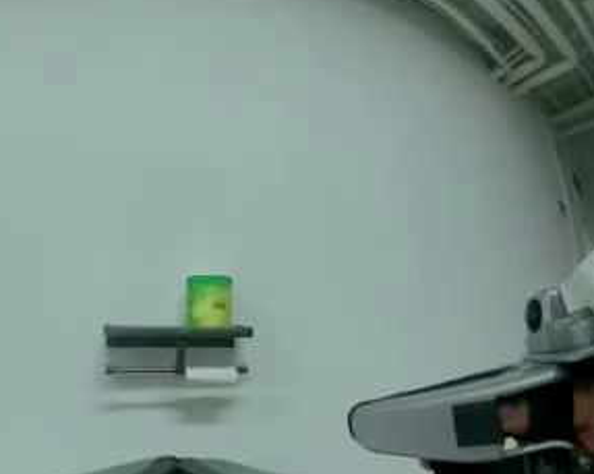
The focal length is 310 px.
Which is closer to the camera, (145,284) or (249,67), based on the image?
(145,284)

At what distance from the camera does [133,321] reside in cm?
53.1

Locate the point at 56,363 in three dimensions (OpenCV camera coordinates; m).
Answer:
(-0.436, 0.225, 0.428)

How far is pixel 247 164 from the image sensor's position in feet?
2.512

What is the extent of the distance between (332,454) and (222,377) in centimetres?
41.1

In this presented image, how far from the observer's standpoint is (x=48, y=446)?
369 mm

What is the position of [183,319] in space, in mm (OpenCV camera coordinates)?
(-224, 164, 587)

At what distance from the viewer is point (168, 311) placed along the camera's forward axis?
1.887ft

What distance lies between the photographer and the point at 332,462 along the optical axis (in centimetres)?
69.1

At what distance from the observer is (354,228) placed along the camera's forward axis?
2.921ft

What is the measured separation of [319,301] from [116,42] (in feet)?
2.734

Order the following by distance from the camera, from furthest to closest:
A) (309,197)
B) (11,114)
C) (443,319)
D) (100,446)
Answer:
(443,319) > (309,197) > (11,114) > (100,446)

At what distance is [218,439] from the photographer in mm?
557

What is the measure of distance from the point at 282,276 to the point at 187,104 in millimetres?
472

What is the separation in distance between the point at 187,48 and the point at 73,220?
0.564 meters

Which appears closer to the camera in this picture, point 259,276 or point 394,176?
point 259,276

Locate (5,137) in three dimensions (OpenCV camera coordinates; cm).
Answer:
(-58.8, -26.1, 48.5)

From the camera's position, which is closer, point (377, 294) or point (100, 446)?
point (100, 446)

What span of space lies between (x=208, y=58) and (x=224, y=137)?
25.2 centimetres

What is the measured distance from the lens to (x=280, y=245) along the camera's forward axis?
29.67 inches

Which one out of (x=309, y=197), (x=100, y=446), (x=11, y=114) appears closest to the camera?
(x=100, y=446)

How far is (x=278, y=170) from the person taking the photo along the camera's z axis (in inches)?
31.79

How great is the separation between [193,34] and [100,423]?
39.78 inches
